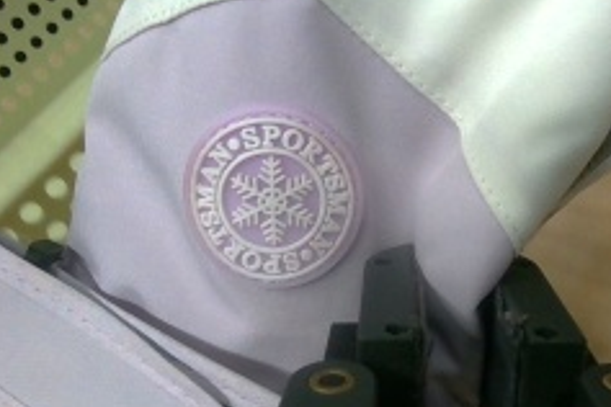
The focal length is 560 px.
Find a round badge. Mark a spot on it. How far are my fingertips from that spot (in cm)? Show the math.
Where the fingertips would meet: pixel (435, 302), depth ≈ 11.2 cm
Round badge: pixel (271, 176), depth ≈ 9.8 cm
Ahead = object depth − fingertip depth = 9.8 − 11.2 = -1.4 cm
Right of the fingertips ≈ -3.0 cm
Down from the fingertips ≈ -2.3 cm
Straight-line distance = √(ahead² + right² + down²) = √((-1.4)² + (-3.0)² + (-2.3)²) = 4.0 cm
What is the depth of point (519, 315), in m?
0.085
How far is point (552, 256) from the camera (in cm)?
24.0
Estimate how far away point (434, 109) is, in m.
0.098
